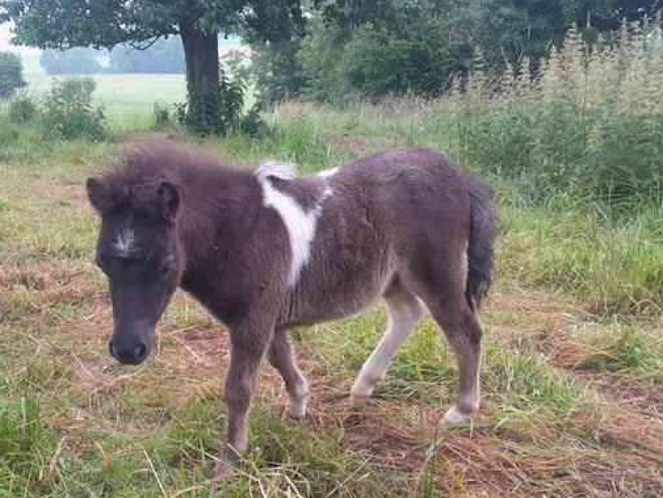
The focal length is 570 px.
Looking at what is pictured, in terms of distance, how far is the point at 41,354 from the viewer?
3421 mm

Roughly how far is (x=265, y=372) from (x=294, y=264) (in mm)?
1216

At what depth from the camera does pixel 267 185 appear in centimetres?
286

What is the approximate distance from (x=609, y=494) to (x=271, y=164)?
2207mm

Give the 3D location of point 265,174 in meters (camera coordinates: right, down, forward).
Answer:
(-0.34, -0.38, 2.92)

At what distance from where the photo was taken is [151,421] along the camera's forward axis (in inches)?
115

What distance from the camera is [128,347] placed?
2.12 m

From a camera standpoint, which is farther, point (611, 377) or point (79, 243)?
point (79, 243)

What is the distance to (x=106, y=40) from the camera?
12251 mm

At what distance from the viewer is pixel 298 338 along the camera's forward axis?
13.2 feet

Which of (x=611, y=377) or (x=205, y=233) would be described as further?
(x=611, y=377)

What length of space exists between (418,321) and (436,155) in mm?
990

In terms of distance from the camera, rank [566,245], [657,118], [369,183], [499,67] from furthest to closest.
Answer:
[499,67]
[657,118]
[566,245]
[369,183]

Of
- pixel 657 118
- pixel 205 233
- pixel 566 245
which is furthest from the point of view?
pixel 657 118

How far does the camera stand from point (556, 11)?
22.6 metres

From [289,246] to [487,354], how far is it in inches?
65.4

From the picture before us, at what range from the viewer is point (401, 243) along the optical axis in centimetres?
303

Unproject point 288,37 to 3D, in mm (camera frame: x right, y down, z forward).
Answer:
(-1130, -5406, 14761)

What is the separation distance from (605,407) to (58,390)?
9.84 ft

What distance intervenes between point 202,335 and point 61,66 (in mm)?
45083

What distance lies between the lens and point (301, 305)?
283 cm

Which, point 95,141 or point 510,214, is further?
point 95,141

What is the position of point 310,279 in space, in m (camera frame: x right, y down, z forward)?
(-0.11, 0.15, 2.83)
